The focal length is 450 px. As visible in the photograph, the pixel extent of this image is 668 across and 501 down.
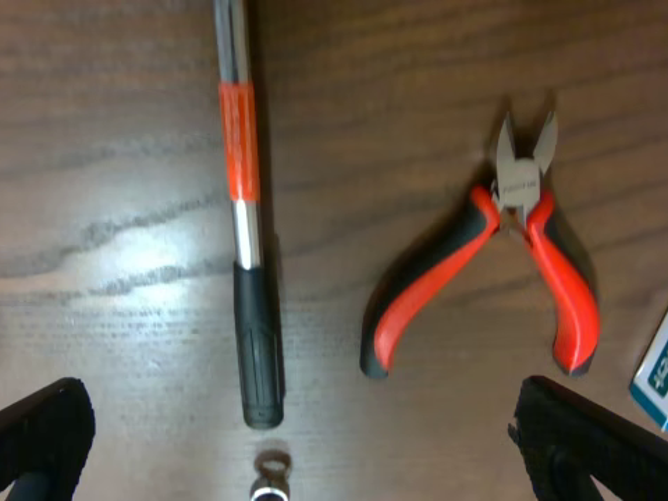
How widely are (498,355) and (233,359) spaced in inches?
4.29

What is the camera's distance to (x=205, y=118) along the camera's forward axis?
0.137m

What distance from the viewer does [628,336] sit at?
190 millimetres

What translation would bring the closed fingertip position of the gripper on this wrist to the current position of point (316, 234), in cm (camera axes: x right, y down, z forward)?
(0.2, -4.0, 6.4)

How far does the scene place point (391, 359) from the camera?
0.172 metres

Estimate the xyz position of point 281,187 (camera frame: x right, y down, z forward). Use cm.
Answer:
(-1.8, -2.1, 14.9)

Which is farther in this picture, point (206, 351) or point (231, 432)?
point (231, 432)

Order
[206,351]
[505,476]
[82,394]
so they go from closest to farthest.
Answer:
[82,394] → [206,351] → [505,476]

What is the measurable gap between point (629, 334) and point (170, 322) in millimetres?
182

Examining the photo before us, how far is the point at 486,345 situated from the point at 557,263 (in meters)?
0.048

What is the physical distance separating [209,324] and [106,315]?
40mm

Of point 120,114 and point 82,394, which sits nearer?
point 82,394

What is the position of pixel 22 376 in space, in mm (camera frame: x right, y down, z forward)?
(-133, 54, 181)

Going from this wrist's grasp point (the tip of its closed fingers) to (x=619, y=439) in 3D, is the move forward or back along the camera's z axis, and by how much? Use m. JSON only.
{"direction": "back", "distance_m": 0.024}

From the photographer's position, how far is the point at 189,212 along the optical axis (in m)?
0.151

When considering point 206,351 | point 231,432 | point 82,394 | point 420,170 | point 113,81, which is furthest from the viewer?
point 231,432

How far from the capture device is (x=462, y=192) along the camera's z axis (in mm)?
155

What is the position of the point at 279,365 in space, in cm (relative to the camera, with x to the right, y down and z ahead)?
(-2.3, 4.8, 18.6)

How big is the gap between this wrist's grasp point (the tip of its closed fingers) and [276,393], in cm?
9.0

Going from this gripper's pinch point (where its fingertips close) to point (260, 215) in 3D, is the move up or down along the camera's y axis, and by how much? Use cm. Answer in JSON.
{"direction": "up", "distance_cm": 4.6}

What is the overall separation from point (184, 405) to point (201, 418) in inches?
0.41

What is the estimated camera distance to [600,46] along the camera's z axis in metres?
0.136

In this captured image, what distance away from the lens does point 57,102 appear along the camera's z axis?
0.428 ft

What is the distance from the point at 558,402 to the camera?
0.085 m

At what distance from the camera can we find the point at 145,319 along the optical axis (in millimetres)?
171

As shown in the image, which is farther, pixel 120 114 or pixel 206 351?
pixel 206 351

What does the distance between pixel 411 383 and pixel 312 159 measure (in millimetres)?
107
